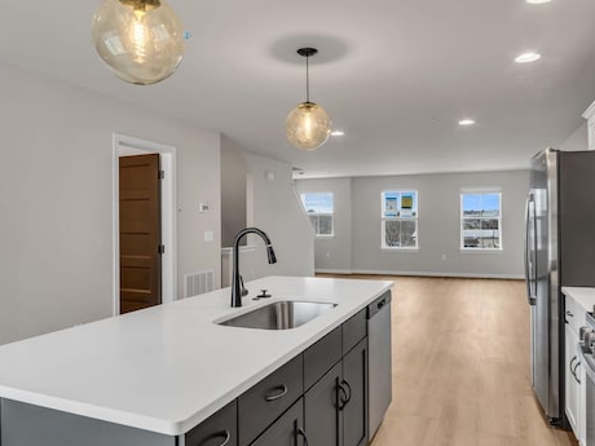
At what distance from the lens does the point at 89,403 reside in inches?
41.3

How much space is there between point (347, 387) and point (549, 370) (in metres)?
1.59

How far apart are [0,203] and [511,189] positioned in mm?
9411

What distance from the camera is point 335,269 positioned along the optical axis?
11.0 m

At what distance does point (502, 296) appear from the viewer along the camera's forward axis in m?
7.39

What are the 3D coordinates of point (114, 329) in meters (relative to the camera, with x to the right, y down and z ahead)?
(-0.74, 0.43, 1.79)

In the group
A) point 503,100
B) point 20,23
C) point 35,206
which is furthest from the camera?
point 503,100

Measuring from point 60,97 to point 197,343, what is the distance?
2951 millimetres

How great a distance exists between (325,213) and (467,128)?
20.2 feet

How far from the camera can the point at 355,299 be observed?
2.35 m

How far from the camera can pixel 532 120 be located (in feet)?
15.8

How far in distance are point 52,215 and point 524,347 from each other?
468cm

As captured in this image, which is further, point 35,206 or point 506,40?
point 35,206

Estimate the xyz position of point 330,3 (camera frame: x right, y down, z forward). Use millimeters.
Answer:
(179, -1163, 2280)

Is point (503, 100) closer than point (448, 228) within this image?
Yes

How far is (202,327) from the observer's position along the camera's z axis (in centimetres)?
178

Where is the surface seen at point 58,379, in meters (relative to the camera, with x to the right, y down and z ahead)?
(-0.66, 0.43, 1.21)

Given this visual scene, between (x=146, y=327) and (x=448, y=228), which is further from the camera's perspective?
(x=448, y=228)

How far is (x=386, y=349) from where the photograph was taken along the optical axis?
281 cm

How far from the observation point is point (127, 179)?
16.3 feet

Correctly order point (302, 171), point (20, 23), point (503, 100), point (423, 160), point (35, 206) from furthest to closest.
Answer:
point (302, 171)
point (423, 160)
point (503, 100)
point (35, 206)
point (20, 23)

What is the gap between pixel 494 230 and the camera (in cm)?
968

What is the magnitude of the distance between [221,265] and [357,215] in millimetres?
5736
